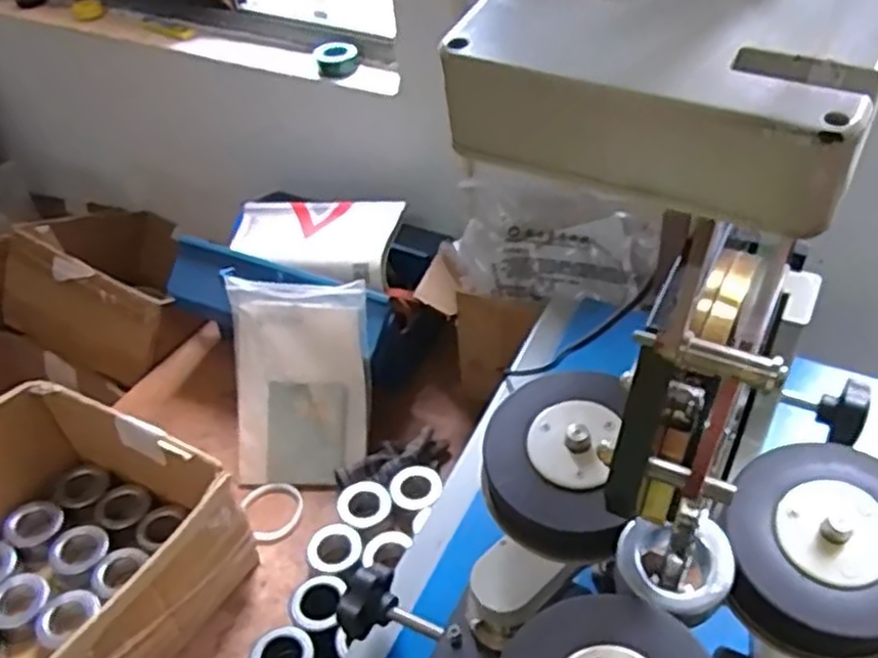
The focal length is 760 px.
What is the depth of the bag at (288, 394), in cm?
104.0
